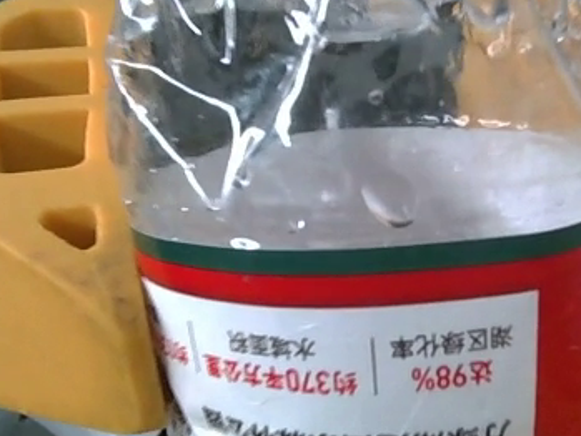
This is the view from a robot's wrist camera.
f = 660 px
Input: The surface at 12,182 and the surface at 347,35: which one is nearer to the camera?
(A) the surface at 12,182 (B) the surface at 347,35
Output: (B)
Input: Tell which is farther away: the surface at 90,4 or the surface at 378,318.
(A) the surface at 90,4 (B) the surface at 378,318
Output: (A)
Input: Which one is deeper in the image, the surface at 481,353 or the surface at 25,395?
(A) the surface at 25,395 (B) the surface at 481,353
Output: (A)
